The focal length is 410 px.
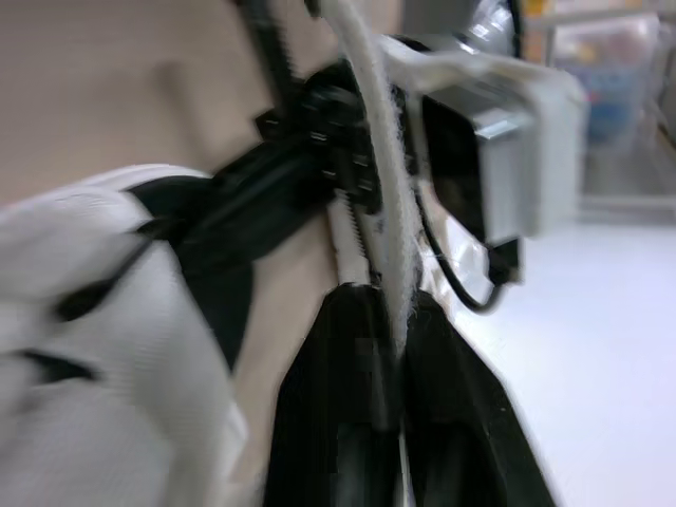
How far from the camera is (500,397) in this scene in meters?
0.063

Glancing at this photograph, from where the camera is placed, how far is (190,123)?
170 mm

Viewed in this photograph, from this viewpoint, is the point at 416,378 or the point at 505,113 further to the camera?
the point at 505,113

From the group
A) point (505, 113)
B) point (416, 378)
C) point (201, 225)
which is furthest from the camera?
point (201, 225)

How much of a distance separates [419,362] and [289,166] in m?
0.099

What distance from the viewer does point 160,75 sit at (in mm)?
156

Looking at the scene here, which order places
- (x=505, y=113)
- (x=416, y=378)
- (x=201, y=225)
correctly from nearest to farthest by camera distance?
(x=416, y=378), (x=505, y=113), (x=201, y=225)

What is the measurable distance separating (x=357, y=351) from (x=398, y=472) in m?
0.019

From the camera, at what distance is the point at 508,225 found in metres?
0.111

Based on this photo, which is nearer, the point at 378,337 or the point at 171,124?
the point at 378,337

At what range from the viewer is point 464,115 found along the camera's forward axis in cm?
10.4

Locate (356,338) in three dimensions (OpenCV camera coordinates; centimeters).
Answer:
(0.3, 1.3, 6.6)

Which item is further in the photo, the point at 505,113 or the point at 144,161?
the point at 144,161

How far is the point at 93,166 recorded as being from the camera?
13.3 centimetres

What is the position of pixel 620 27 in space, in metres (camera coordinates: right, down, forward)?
(0.641, -0.516, 0.929)

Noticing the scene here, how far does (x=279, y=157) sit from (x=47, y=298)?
80mm

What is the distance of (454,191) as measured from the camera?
0.392ft

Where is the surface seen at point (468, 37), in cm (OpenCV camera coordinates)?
(6.2, -10.5, 19.7)

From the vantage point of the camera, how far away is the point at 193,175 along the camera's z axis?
0.509 ft

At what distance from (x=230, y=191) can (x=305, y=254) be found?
0.501 ft

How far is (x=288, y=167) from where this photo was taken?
14.5 cm

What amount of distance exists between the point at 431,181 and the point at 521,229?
1.28 inches
